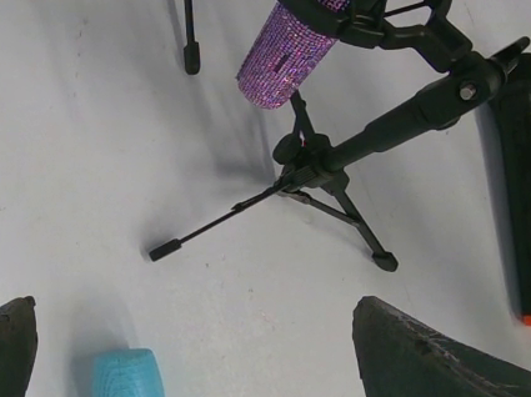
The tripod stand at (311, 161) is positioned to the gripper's right.
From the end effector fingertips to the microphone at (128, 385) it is 17.5 cm.
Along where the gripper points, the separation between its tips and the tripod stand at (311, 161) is 18.0 cm.
